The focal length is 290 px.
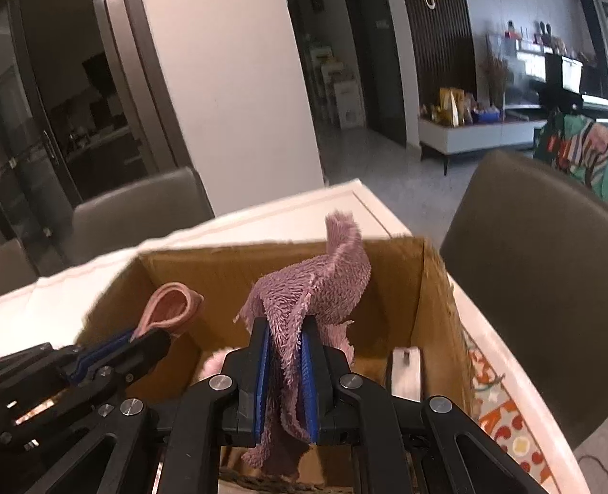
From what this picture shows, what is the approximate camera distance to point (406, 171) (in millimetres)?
2215

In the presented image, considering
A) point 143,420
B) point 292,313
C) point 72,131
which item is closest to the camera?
point 143,420

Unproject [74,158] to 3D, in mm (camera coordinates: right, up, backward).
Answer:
(-2598, 1029, -2490)

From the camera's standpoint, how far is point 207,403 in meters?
0.067

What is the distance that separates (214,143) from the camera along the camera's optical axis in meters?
1.213

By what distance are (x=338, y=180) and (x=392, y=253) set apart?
2.150m

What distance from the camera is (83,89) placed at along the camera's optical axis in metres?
2.272

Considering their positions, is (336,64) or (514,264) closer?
(514,264)

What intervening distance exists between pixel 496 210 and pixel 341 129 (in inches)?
129.08

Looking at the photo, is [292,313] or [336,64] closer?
[292,313]

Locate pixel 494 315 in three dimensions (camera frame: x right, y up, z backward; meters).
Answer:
(0.251, -0.089, -0.321)

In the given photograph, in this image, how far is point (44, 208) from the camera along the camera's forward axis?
4.147ft

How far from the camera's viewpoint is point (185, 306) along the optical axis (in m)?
0.154

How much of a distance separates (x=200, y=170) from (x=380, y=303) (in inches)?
48.97

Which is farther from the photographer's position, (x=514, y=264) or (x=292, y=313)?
(x=514, y=264)

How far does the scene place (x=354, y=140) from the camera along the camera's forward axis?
2956mm

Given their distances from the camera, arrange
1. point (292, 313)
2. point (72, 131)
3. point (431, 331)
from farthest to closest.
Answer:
point (72, 131)
point (431, 331)
point (292, 313)

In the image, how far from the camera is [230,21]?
36.20 inches

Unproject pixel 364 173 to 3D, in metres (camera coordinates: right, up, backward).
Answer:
(0.491, 0.589, -2.292)

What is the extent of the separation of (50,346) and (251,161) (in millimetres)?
1271

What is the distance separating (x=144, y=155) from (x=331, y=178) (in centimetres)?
143.1

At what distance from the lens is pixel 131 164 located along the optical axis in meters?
2.773

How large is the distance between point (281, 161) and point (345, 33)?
2532 millimetres
